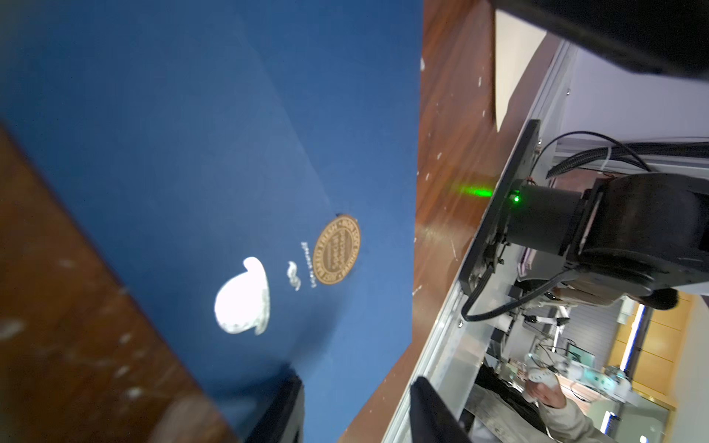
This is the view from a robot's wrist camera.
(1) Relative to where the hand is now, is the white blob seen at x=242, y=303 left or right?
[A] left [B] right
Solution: [A] left
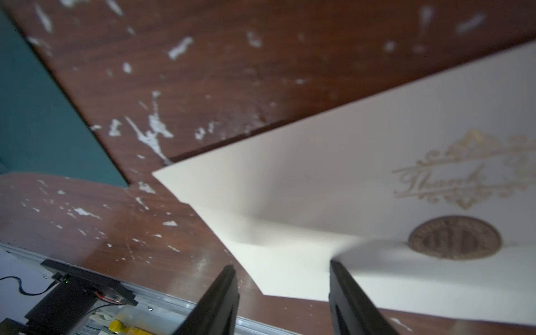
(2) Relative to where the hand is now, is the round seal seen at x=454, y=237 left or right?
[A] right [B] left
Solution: [A] right
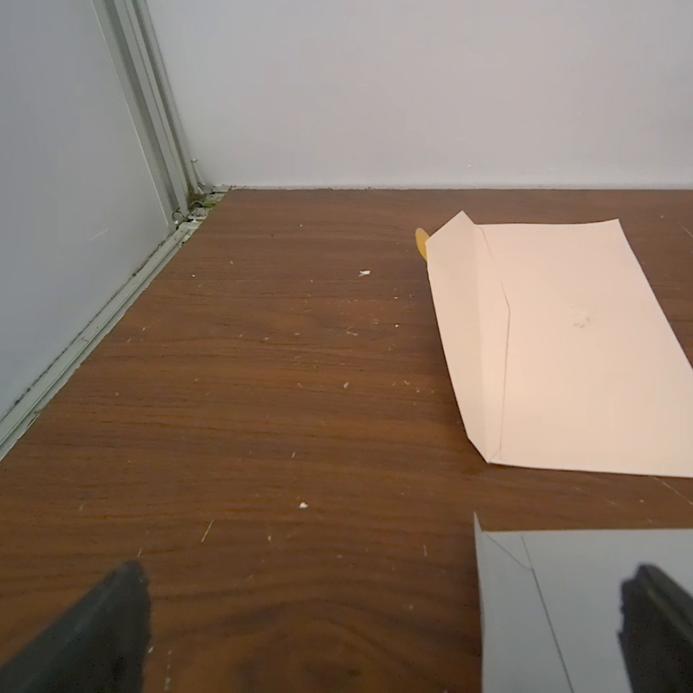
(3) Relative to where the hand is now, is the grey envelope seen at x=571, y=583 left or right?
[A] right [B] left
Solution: [A] right
